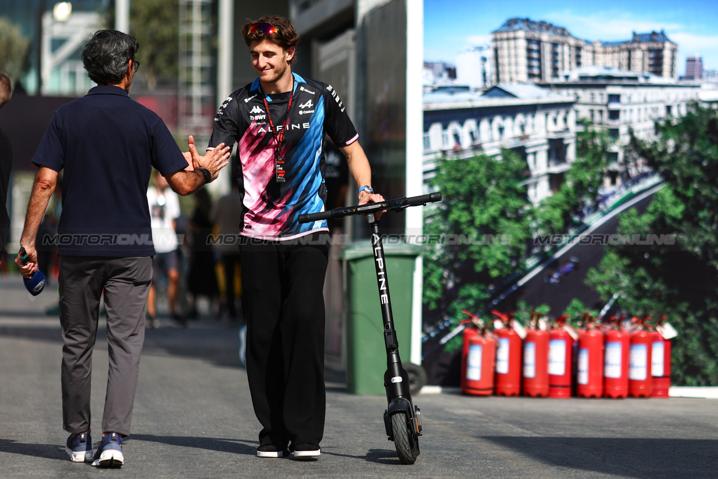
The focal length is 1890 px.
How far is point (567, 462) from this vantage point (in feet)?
29.6

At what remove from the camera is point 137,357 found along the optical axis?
855cm

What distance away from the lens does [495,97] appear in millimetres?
14523

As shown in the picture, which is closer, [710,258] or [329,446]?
[329,446]

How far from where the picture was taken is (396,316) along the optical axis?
13.8 metres

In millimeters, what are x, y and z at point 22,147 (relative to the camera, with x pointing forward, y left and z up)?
(21484, 3830, 1047)

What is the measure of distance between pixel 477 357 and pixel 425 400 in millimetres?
599

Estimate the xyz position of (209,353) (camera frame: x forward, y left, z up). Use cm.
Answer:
(1911, 151, -115)

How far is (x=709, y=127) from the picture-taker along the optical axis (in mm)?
14680

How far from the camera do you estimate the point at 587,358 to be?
14.0m

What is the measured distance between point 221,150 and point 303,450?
1.44 m

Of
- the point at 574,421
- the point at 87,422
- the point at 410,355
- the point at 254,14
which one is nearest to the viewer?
the point at 87,422

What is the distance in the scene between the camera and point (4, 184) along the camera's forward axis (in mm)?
9508

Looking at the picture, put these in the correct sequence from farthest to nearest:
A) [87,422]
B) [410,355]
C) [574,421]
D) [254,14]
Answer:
[254,14]
[410,355]
[574,421]
[87,422]

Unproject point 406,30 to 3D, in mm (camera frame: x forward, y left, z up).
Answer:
(14227, -361, 1576)

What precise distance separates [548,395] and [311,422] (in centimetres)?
549

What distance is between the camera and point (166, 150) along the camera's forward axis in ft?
28.0

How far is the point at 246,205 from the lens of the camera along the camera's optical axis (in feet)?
29.5

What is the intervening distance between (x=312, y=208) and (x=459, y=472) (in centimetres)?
146

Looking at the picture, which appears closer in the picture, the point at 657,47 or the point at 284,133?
the point at 284,133

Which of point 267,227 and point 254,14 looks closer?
point 267,227

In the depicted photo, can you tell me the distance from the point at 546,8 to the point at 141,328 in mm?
6711

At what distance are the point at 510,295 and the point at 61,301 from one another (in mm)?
6599
